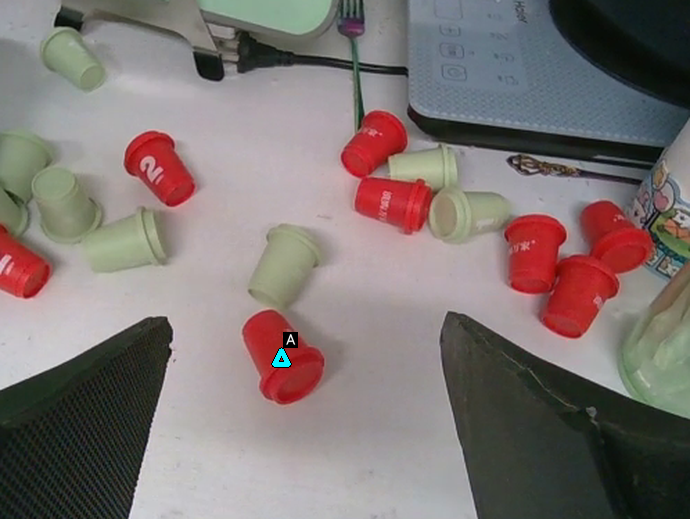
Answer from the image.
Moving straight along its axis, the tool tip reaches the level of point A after 6 centimetres.
